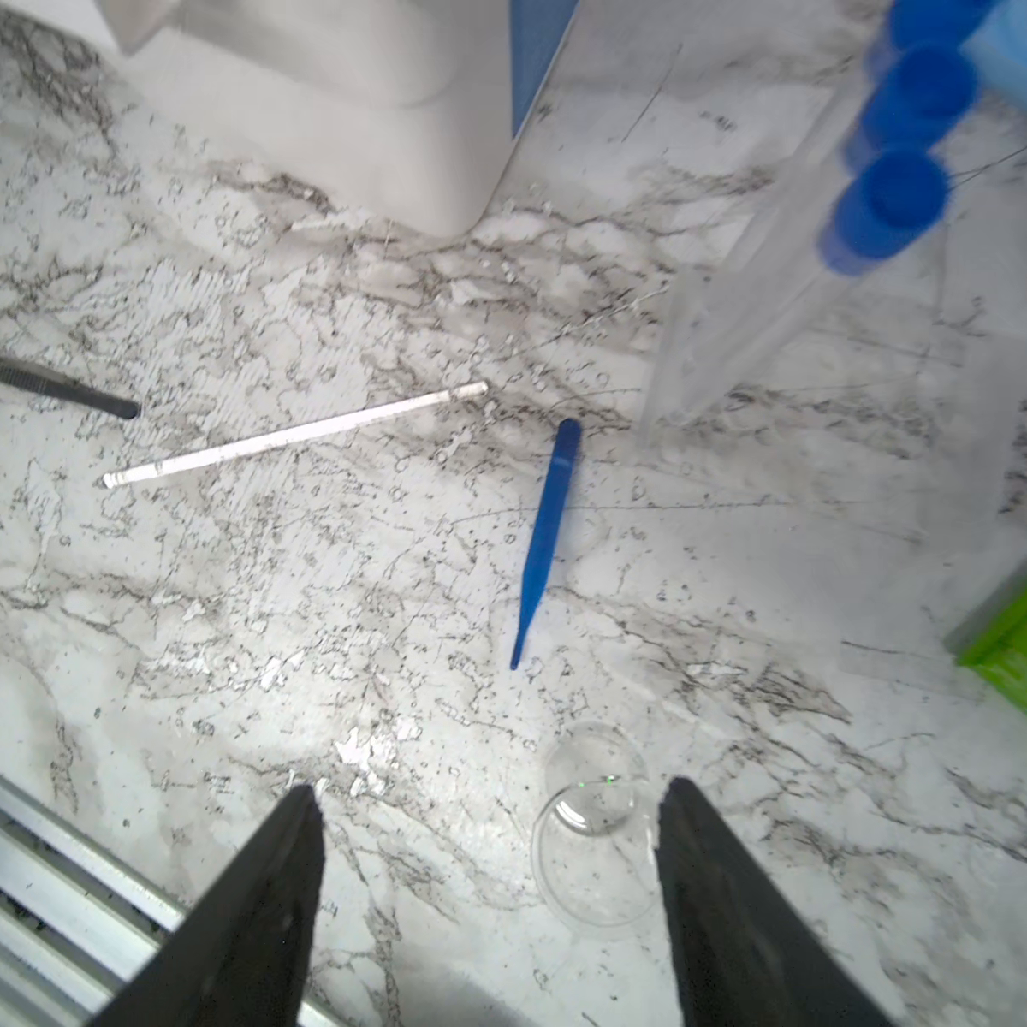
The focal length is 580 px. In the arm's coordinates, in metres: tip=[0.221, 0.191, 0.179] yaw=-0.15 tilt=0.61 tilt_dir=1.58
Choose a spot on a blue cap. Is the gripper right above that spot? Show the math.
Blue cap: pixel (890, 204)
Going straight down, the gripper lands at: (516, 664)
Gap right in the picture ≈ 0.073 m
Gap up in the picture ≈ 0.098 m
Picture right, in the arm's axes = (cos(yaw), sin(yaw)) = (cos(-0.15), sin(-0.15)) = (0.989, -0.149)
Picture up, in the arm's axes = (-sin(yaw), cos(yaw)) = (0.149, 0.989)
Move = gap right · picture right + gap up · picture up = 0.073 · (0.989, -0.149) + 0.098 · (0.149, 0.989) = (0.087, 0.086) m
New position = tip + move = (0.221, 0.191) + (0.087, 0.086) = (0.308, 0.277) m
Distance to move = √(0.087² + 0.086²) = 0.122 m
Lined up (within 0.02 m)? 0.122 ≥ 0.02, so no
